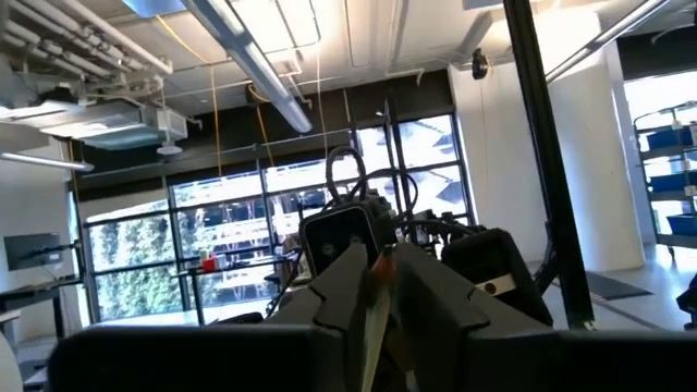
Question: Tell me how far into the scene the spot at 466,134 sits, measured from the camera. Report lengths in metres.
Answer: Around 4.55 m

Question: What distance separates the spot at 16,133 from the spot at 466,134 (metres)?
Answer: Around 5.11 m

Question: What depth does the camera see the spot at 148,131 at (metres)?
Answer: Around 4.18 m

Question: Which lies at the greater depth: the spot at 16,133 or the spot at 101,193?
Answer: The spot at 101,193

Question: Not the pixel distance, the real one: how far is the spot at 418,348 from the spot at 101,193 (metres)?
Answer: Around 5.81 m

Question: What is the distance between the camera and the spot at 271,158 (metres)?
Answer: Around 4.76 m

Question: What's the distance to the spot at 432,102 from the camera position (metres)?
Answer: Around 4.73 m

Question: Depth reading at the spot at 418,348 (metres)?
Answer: Around 0.08 m

